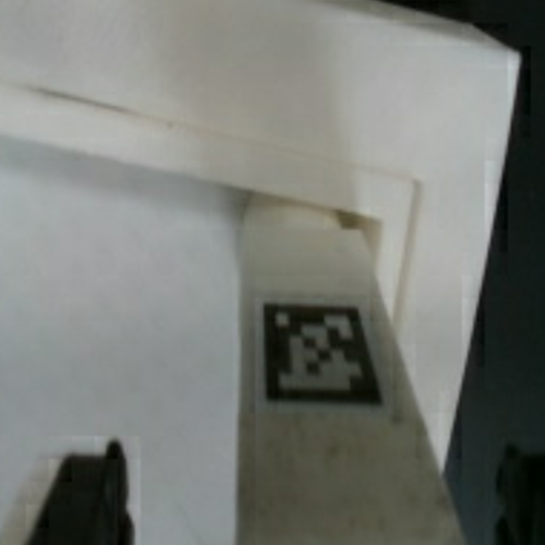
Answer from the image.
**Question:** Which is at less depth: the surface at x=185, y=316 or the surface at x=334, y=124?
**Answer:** The surface at x=334, y=124

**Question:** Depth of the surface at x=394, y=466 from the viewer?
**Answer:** 7.1cm

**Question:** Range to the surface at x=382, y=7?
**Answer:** 11.2cm

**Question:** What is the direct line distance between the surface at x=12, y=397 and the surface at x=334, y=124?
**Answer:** 12.0cm

